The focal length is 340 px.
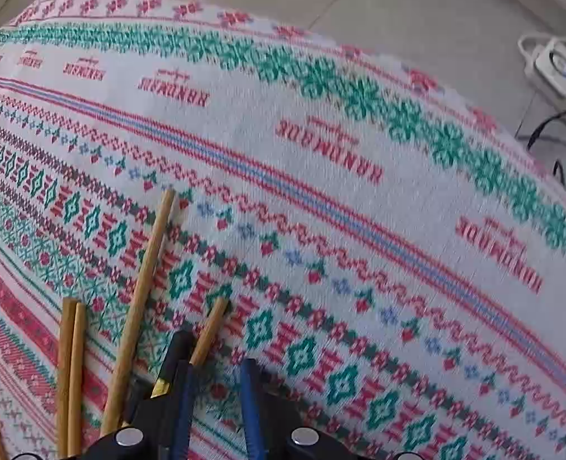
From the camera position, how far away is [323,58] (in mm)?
122

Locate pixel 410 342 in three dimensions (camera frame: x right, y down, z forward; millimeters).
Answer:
(45, 36, 107)

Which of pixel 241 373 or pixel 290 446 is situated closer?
pixel 290 446

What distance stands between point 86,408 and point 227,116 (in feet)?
0.480

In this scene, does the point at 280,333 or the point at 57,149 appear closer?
the point at 280,333

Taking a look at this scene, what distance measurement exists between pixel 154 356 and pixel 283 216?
0.075 meters

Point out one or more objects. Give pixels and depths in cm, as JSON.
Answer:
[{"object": "loose chopsticks", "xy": [134, 321], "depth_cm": 12.5}]

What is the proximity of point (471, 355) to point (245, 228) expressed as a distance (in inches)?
3.66

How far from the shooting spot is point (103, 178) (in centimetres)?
14.0

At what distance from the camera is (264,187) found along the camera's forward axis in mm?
123

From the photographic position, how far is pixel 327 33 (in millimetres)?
142

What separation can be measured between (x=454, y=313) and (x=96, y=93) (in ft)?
0.606

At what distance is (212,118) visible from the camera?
0.129 meters

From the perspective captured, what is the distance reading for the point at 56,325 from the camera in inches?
5.36

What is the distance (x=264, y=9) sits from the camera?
144 mm

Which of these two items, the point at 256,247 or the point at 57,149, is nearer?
the point at 256,247

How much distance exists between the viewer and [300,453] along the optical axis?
0.064 m

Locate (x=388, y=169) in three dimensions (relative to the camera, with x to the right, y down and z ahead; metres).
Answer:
(0.037, -0.022, 0.115)
